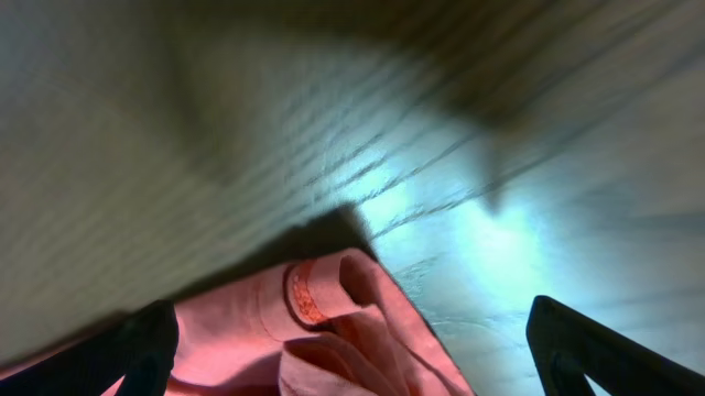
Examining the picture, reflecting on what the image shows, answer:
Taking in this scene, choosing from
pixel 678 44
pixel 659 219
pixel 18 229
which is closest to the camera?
pixel 678 44

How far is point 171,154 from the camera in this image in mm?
117

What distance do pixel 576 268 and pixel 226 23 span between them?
131mm

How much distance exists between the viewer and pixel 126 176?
124mm

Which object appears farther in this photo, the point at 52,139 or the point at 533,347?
the point at 52,139

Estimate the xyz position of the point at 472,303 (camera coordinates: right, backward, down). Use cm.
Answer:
(4.6, -13.2, 4.0)

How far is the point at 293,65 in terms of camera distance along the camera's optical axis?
0.097 metres

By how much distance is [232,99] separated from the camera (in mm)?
104

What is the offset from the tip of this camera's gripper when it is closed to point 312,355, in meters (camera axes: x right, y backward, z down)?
(-0.013, -0.029, 0.021)

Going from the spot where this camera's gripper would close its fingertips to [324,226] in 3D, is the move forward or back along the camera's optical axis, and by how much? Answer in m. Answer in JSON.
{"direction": "forward", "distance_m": 0.029}

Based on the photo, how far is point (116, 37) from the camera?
0.326ft

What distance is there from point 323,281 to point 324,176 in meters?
0.033

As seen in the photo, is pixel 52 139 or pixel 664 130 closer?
pixel 664 130

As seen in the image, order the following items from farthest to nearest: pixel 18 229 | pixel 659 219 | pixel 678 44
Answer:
pixel 18 229 > pixel 659 219 > pixel 678 44

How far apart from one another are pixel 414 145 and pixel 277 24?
0.163 ft

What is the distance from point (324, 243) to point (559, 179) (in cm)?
7.7

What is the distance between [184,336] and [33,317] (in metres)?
0.095

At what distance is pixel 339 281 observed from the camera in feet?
0.365

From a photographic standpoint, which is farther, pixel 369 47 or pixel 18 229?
pixel 18 229

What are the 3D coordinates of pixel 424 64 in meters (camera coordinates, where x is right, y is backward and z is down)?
(0.020, -0.093, -0.034)

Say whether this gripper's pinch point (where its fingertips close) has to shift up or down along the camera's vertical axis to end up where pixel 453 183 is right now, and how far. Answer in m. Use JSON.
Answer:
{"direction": "up", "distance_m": 0.039}

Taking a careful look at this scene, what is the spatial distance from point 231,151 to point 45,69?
0.196ft

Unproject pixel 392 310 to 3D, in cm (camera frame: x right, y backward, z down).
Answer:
(1.6, -13.6, 4.3)

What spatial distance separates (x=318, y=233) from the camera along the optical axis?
4.95 inches

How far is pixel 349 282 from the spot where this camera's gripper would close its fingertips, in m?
0.028

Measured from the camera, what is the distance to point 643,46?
0.084 metres

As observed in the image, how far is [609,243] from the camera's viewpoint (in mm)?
112
